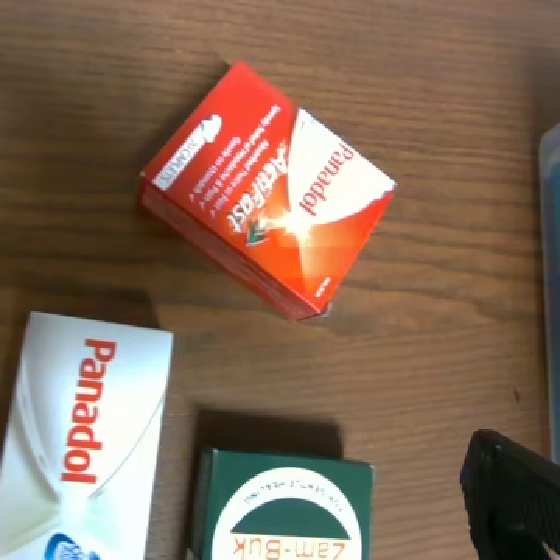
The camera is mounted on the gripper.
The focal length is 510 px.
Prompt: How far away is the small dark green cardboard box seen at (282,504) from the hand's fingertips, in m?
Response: 0.099 m.

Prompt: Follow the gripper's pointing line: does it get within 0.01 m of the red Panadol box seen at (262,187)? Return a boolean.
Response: False

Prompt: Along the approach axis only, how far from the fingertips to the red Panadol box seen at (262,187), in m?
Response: 0.123 m.

